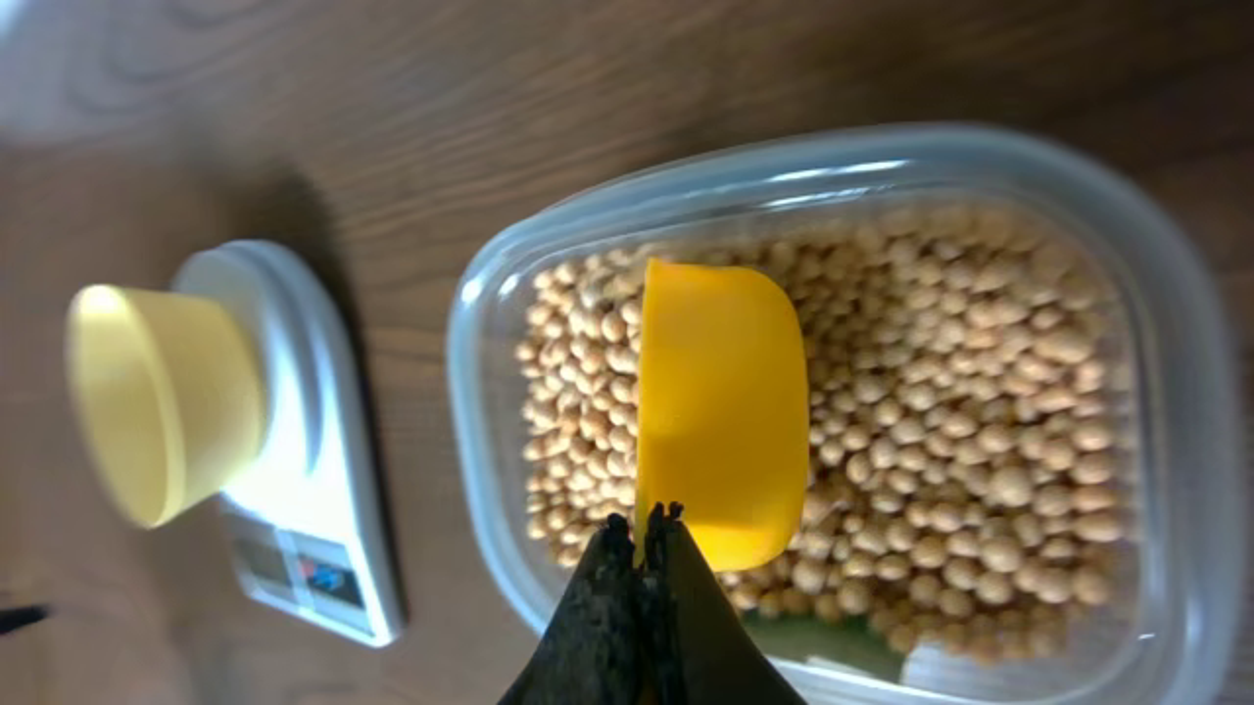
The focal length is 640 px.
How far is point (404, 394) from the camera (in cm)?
31.3
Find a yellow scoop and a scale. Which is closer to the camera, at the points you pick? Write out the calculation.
Yellow scoop: at (725, 404), depth: about 11.5 cm
Scale: at (310, 559), depth: about 35.3 cm
Comparison: 11.5 < 35.3
Closer: yellow scoop
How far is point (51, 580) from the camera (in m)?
0.77
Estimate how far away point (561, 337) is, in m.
0.18
